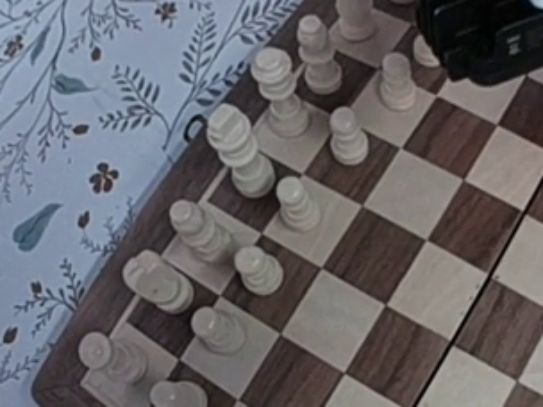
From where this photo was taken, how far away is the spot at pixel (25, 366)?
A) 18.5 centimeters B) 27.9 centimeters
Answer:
B) 27.9 centimeters
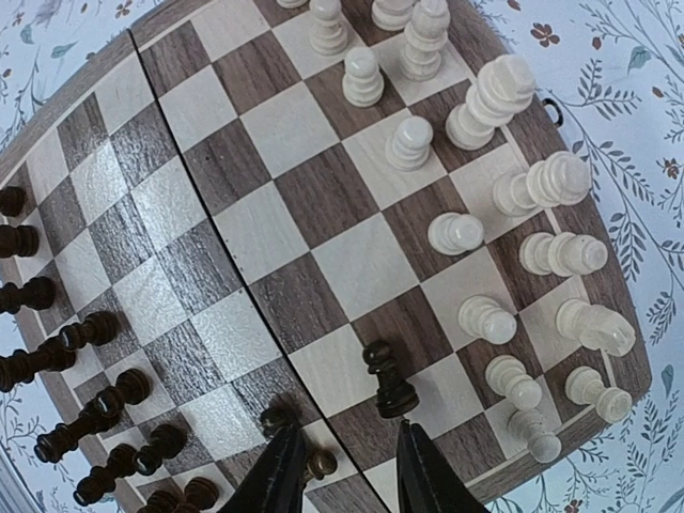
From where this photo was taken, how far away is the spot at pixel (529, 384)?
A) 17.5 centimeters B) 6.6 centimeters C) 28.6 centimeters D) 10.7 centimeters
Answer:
D) 10.7 centimeters
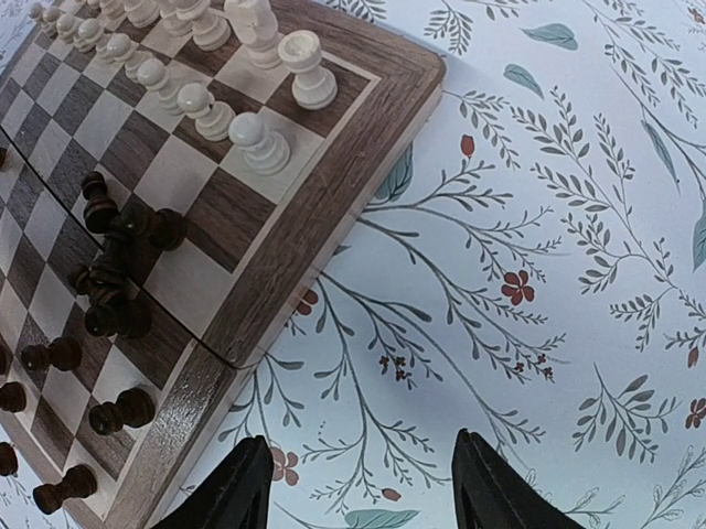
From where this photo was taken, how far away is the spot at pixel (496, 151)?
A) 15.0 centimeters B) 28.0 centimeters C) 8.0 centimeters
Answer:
A) 15.0 centimeters
